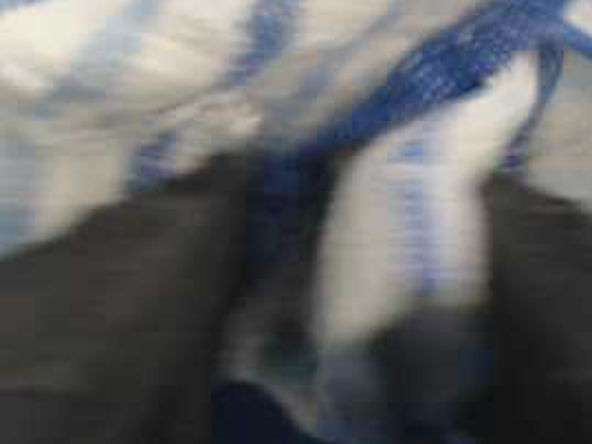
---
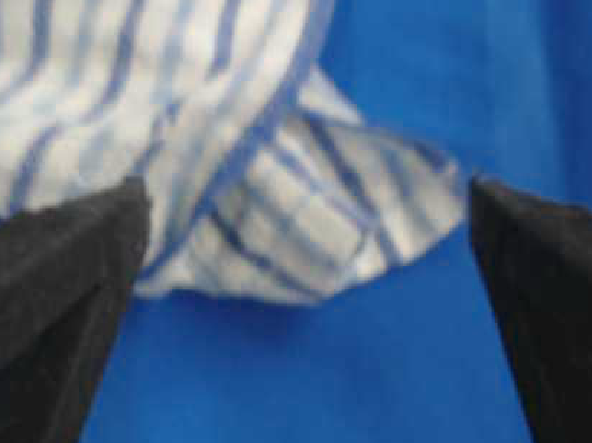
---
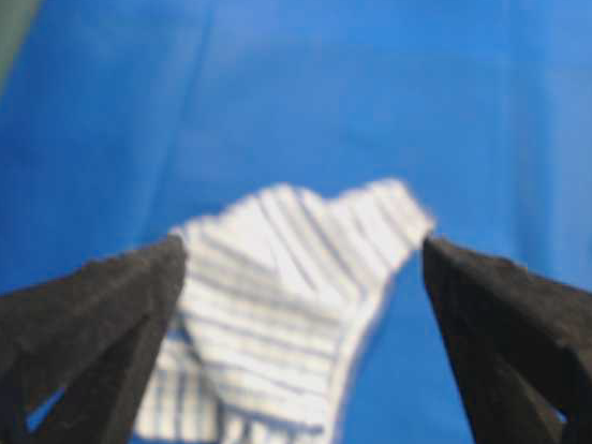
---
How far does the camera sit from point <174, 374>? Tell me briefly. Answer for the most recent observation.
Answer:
Point <174, 374> sits about 44.5 centimeters away.
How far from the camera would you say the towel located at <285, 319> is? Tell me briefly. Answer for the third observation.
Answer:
I'd estimate 45.9 centimeters.
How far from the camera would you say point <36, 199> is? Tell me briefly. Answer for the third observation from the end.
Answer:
14.5 centimeters or so.
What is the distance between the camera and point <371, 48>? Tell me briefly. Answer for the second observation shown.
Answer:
27.0 centimeters, roughly.
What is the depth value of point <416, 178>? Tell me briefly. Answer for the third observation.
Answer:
Roughly 53.2 centimeters from the viewpoint.
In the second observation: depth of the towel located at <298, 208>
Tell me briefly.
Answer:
About 23.4 centimeters.
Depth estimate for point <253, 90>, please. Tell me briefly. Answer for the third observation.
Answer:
The depth is 58.0 centimeters.
